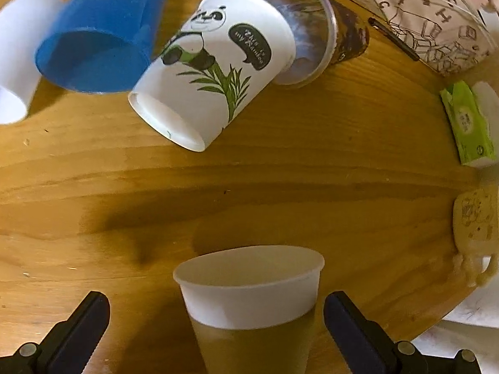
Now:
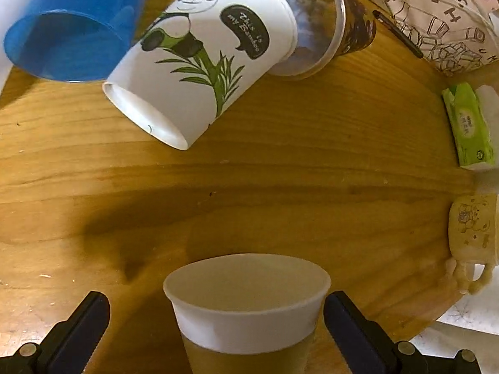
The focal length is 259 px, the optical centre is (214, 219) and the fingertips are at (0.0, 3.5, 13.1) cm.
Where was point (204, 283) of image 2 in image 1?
[213, 269]
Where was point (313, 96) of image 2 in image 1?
[314, 102]
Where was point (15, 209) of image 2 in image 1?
[42, 207]
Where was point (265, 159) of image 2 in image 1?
[272, 160]
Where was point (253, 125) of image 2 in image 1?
[260, 130]
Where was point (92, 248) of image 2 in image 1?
[117, 242]
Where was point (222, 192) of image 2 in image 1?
[235, 190]
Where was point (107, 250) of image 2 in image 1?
[131, 244]
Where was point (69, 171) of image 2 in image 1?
[95, 172]
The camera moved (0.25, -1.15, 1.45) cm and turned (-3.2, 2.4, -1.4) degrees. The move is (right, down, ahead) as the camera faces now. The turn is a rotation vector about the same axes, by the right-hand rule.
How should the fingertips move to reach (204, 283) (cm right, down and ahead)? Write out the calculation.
In image 1: (213, 269)
Lens distortion: small
Corrected for the turn = (213, 269) rotated by (3.2, -2.4, 1.4) degrees = (201, 254)
Parallax in y = 254 - 283 = -29 px
Pixels from centre = 254 - 219 = 35 px
Depth = (focal length * move down - pixels from centre * move ahead) / parallax = (259 * (-1.15) - 35 * 1.45) / (-29) = (-297.85 - 50.75) / (-29) = -348.6 / (-29) = 12.0 cm
Right of the camera = (x - centre x) * depth / focal length = (204 - 214) * 12.0 / 259 = -0.5 cm
Down from the camera = (y - centre y) * depth / focal length = (283 - 219) * 12.0 / 259 = 3.0 cm
Offset = (right, down, depth) - fingertips = (-0.5, 3.0, 12.0) - (0.0, 3.5, 13.1) = (-0.5, -0.5, -1.1) cm
Is that point where the fingertips would close? yes
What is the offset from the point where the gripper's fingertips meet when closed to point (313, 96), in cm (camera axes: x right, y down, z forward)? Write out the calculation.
In image 1: (314, 102)
Lens distortion: too large to triangulate
Depth by eye ≈ 17.3 cm
Right of the camera ≈ 7.6 cm
Down from the camera ≈ -9.5 cm
Offset = (right, down, depth) - fingertips = (7.6, -9.5, 17.3) - (0.0, 3.5, 13.1) = (7.6, -13.0, 4.2) cm
Is that point where the fingertips would close? no
